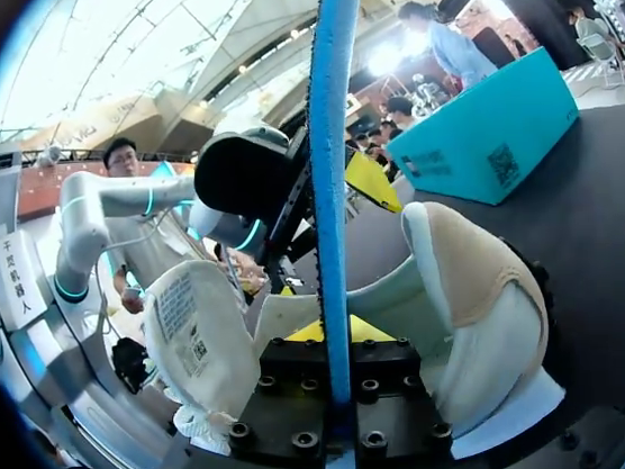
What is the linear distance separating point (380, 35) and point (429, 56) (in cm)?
154.5

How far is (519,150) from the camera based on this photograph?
202mm

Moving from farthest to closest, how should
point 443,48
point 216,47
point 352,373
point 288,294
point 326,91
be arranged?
1. point 216,47
2. point 443,48
3. point 288,294
4. point 352,373
5. point 326,91

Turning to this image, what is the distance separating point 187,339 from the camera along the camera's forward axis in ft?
0.332

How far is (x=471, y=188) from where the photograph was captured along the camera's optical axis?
27.0cm

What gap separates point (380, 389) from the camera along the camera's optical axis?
0.210 ft

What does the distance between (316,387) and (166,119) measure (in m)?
6.332

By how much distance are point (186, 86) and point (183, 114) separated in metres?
0.726

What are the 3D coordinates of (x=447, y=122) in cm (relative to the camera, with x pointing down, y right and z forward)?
(-13.2, 15.4, 22.0)

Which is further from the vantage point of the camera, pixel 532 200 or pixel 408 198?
pixel 408 198

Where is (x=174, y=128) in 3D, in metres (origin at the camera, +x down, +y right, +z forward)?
(-2.561, -3.515, 4.752)

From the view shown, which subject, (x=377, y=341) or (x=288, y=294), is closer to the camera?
(x=377, y=341)

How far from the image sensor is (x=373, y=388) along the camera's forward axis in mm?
61

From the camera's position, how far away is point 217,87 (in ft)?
15.962

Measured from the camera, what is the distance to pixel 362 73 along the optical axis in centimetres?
566.1

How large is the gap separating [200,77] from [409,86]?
5.389 m

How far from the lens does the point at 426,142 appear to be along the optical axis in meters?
0.312

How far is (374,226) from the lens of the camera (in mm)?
556

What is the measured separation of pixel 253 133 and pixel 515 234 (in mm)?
308

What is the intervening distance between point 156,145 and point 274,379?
655.5cm

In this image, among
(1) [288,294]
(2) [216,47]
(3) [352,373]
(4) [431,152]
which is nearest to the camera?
(3) [352,373]

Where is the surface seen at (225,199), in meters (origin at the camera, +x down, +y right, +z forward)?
(-0.030, -0.077, 0.196)
